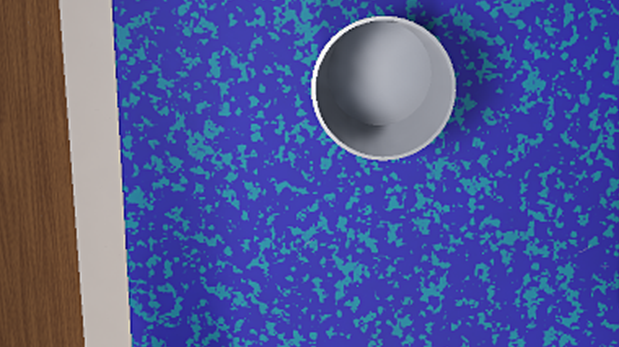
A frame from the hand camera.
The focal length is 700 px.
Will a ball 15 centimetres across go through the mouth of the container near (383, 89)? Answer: no
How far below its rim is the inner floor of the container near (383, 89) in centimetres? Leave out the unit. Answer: 10
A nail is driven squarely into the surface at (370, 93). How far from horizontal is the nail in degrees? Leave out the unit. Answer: 90
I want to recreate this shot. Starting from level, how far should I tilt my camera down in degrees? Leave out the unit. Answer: 76
